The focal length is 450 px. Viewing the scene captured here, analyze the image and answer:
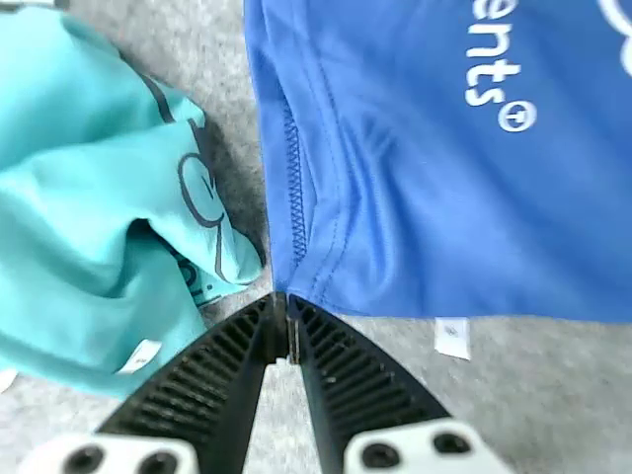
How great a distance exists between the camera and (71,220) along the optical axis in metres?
0.135

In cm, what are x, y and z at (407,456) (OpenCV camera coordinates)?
(1.6, 3.5, 7.0)

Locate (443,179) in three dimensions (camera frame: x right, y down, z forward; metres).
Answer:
(0.054, -0.020, 0.176)

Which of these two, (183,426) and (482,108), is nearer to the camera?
(183,426)

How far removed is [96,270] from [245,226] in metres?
0.073

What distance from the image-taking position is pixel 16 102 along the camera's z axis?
5.44 inches

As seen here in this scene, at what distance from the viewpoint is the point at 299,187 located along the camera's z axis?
18.4cm

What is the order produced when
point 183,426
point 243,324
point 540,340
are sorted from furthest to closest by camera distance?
point 540,340 → point 243,324 → point 183,426

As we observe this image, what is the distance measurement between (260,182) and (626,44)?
152 millimetres

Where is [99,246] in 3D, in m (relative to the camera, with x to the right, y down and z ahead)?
(-0.064, 0.005, 0.140)

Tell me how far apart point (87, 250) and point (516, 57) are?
0.549ft

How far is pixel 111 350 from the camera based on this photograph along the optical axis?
0.502 feet

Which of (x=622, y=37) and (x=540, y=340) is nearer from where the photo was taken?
(x=622, y=37)

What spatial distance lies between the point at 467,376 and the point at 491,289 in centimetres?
5.4

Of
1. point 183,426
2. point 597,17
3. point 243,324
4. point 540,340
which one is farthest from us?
point 540,340

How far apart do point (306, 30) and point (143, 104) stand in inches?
2.69

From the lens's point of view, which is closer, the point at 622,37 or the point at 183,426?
the point at 183,426

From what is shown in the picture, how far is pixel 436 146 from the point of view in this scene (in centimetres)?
17.4

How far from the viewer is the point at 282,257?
0.190m

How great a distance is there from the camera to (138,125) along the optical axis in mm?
174

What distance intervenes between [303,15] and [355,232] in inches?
3.37

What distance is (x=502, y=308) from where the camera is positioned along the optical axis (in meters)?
0.195

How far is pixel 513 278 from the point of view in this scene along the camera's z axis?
0.187 m
